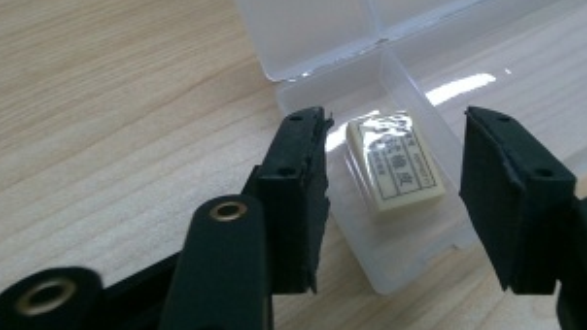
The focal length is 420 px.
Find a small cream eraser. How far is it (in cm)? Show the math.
Location: (397, 171)
Opposite edges: (375, 116), (410, 202)
Apparent size = √((410 − 375)² + (202 − 116)²) = 93 px
Physical size ≈ 3.2 cm
Depth = focal length × physical size ÷ apparent size = 420 × 3.2 ÷ 93 = 14.5 cm
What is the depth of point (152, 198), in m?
0.137
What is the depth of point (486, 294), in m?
0.128
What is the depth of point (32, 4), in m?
0.173
